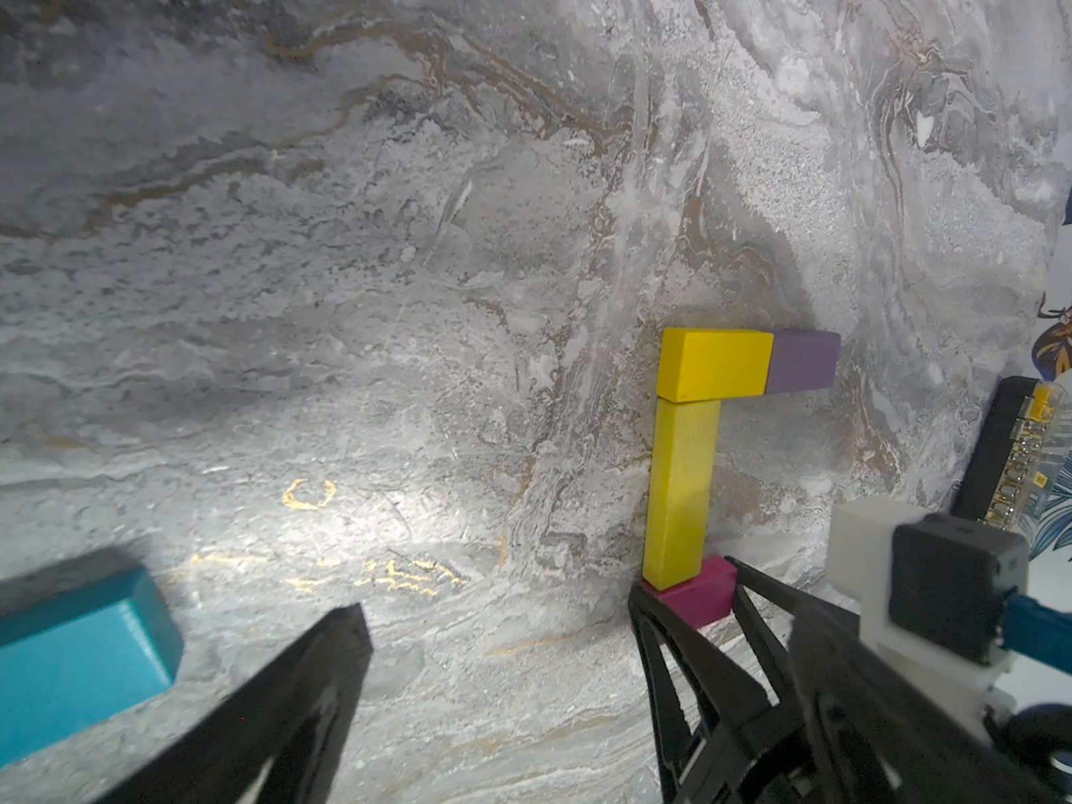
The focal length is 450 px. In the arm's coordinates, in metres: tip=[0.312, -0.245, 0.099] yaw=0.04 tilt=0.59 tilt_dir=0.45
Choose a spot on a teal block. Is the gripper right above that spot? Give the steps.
Teal block: at (45, 671)
Where the gripper would land: (454, 475)
Offset right in the picture ≈ -0.105 m
Offset up in the picture ≈ -0.017 m
Picture right, in the arm's axes = (cos(yaw), sin(yaw)) = (cos(0.04), sin(0.04)) = (0.999, 0.040)
Picture up, in the arm's axes = (-sin(yaw), cos(yaw)) = (-0.040, 0.999)
Move = offset right × picture right + offset up × picture up = -0.105 × (0.999, 0.040) + (-0.017) × (-0.040, 0.999) = (-0.104, -0.021) m
New position = tip + move = (0.312, -0.245) + (-0.104, -0.021) = (0.208, -0.266) m
Length of the move = √((-0.104)² + (-0.021)²) = 0.106 m
Lined up (within 0.02 m)? 0.106 ≥ 0.02, so no
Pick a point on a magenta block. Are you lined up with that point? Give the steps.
Magenta block: at (701, 598)
Where the gripper would land: (454, 475)
Offset right in the picture ≈ 0.119 m
Offset up in the picture ≈ -0.089 m
Picture right, in the arm's axes = (cos(yaw), sin(yaw)) = (cos(0.04), sin(0.04)) = (0.999, 0.040)
Picture up, in the arm's axes = (-sin(yaw), cos(yaw)) = (-0.040, 0.999)
Move = offset right × picture right + offset up × picture up = 0.119 × (0.999, 0.040) + (-0.089) × (-0.040, 0.999) = (0.122, -0.084) m
New position = tip + move = (0.312, -0.245) + (0.122, -0.084) = (0.434, -0.329) m
Length of the move = √(0.122² + (-0.084)²) = 0.148 m
Lined up (within 0.02 m)? 0.148 ≥ 0.02, so no
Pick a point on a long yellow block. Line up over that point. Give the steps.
Long yellow block: at (683, 423)
Where the gripper would land: (454, 475)
Offset right in the picture ≈ 0.099 m
Offset up in the picture ≈ 0.006 m
Picture right, in the arm's axes = (cos(yaw), sin(yaw)) = (cos(0.04), sin(0.04)) = (0.999, 0.040)
Picture up, in the arm's axes = (-sin(yaw), cos(yaw)) = (-0.040, 0.999)
Move = offset right × picture right + offset up × picture up = 0.099 × (0.999, 0.040) + 0.006 × (-0.040, 0.999) = (0.099, 0.010) m
New position = tip + move = (0.312, -0.245) + (0.099, 0.010) = (0.411, -0.235) m
Length of the move = √(0.099² + 0.010²) = 0.100 m
Lined up before moving (within 0.02 m)? 0.100 ≥ 0.02, so no
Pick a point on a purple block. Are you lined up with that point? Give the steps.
Purple block: at (804, 353)
Where the gripper would land: (454, 475)
Offset right in the picture ≈ 0.182 m
Offset up in the picture ≈ 0.028 m
Picture right, in the arm's axes = (cos(yaw), sin(yaw)) = (cos(0.04), sin(0.04)) = (0.999, 0.040)
Picture up, in the arm's axes = (-sin(yaw), cos(yaw)) = (-0.040, 0.999)
Move = offset right × picture right + offset up × picture up = 0.182 × (0.999, 0.040) + 0.028 × (-0.040, 0.999) = (0.181, 0.035) m
New position = tip + move = (0.312, -0.245) + (0.181, 0.035) = (0.493, -0.210) m
Length of the move = √(0.181² + 0.035²) = 0.184 m
Lined up (within 0.02 m)? 0.184 ≥ 0.02, so no
